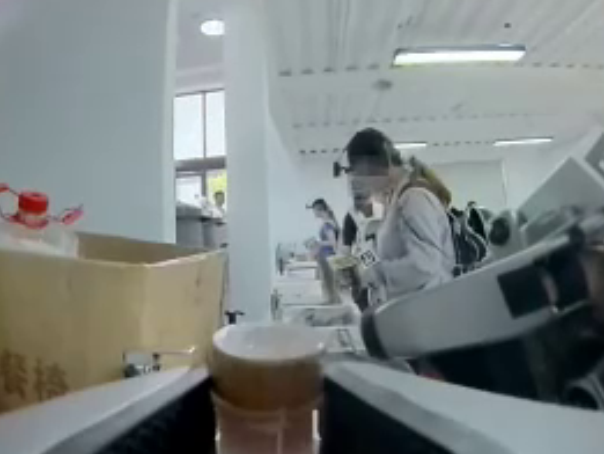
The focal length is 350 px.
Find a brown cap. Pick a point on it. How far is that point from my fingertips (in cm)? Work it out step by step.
Where the fingertips would meet: pixel (291, 361), depth ≈ 11.0 cm
Brown cap: pixel (264, 369), depth ≈ 9.5 cm
Forward = object depth - fingertip depth = 9.5 - 11.0 = -1.5 cm
Right of the fingertips ≈ -0.9 cm
Down from the fingertips ≈ -0.5 cm
Distance = √(forward² + right² + down²) = √((-1.5)² + (-0.9)² + (-0.5)²) = 1.8 cm
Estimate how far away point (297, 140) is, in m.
4.899
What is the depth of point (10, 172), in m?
1.243
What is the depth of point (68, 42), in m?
1.256
